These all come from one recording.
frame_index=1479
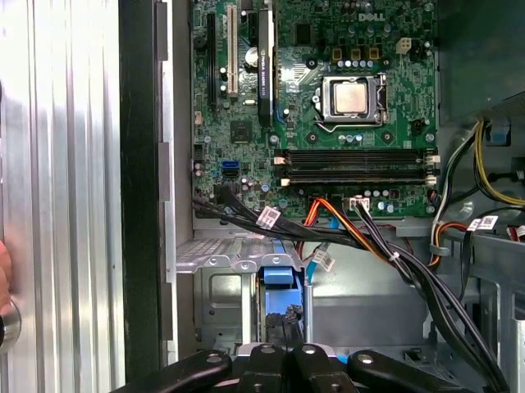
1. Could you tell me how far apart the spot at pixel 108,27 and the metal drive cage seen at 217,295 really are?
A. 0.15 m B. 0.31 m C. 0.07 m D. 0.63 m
B
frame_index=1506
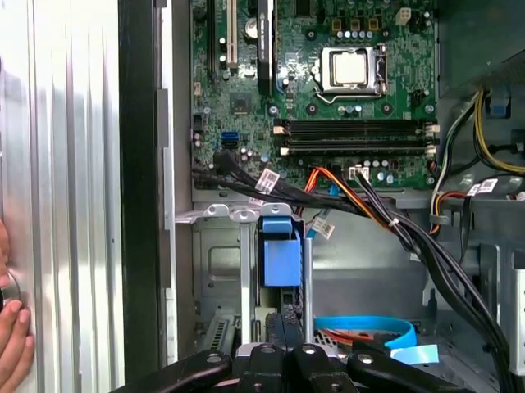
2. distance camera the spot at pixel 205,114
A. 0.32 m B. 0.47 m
A
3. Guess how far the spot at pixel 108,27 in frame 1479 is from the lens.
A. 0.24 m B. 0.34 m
B
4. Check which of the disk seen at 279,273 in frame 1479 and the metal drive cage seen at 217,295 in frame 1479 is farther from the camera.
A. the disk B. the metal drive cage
B
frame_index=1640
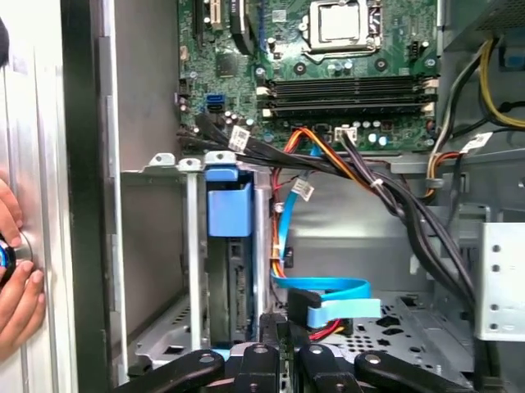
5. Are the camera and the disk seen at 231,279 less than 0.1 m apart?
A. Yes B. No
B
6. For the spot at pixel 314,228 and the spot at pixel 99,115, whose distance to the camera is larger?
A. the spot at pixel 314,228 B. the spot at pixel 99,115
A
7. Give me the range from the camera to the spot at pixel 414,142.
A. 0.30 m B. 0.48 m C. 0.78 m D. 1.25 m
A
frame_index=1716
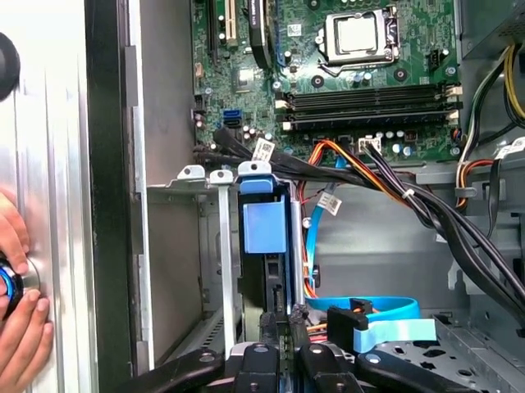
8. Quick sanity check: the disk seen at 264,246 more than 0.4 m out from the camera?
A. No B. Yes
A
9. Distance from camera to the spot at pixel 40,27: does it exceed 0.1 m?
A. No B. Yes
B
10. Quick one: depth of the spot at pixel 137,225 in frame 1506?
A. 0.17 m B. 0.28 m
A
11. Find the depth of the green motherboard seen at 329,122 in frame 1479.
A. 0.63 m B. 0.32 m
B
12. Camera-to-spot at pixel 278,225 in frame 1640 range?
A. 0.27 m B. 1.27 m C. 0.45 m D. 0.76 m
A
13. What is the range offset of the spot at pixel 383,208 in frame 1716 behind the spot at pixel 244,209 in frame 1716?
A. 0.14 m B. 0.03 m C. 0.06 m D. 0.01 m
A
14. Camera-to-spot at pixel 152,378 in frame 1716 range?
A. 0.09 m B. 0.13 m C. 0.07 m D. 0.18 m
A
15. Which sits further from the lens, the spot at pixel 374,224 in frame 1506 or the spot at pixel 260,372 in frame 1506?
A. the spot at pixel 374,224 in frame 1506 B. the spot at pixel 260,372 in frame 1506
A
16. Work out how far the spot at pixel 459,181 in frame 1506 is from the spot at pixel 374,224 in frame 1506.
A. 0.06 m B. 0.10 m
B
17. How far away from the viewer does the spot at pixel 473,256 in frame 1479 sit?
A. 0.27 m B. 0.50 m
A
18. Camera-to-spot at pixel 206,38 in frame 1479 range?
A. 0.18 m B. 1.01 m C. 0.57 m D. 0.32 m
D
